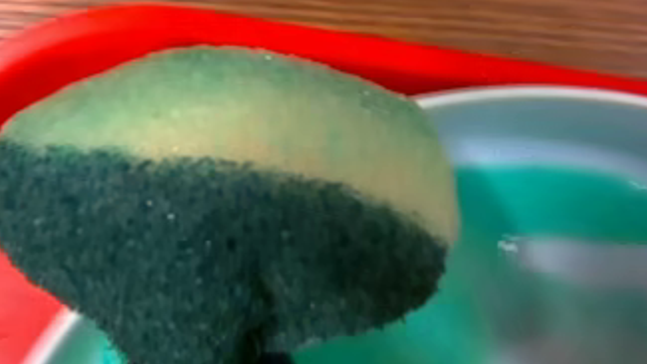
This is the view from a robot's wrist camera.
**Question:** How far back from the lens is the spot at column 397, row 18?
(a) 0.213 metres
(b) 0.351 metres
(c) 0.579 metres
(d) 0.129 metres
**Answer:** (d)

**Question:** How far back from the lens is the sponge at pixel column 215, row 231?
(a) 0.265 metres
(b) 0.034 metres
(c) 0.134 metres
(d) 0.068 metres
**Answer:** (d)

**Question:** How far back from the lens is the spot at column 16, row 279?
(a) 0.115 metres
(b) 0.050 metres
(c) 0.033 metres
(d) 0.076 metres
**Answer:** (a)

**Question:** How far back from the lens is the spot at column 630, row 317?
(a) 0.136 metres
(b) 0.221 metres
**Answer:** (a)

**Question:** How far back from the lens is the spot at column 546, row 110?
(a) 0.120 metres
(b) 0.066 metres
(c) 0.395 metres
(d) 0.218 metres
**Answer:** (a)

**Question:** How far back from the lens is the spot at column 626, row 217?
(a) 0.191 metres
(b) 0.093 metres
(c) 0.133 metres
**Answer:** (c)

